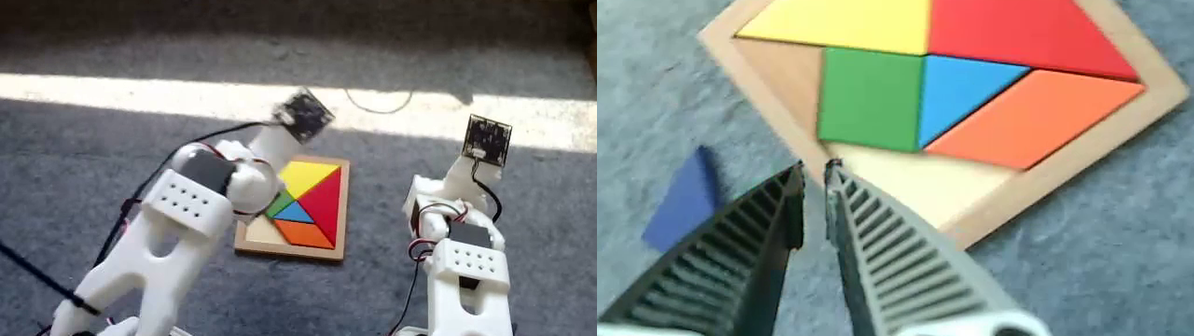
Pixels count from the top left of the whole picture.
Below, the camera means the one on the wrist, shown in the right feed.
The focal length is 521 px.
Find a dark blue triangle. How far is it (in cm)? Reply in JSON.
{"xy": [685, 198], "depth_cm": 20.4}
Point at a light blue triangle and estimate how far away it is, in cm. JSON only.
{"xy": [956, 86], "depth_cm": 18.5}
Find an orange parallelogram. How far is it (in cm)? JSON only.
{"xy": [1035, 120], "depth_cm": 18.3}
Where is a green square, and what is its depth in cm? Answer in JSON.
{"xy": [871, 98], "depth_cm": 19.0}
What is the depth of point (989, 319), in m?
0.08
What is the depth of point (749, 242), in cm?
10.1
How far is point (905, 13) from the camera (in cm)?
18.5
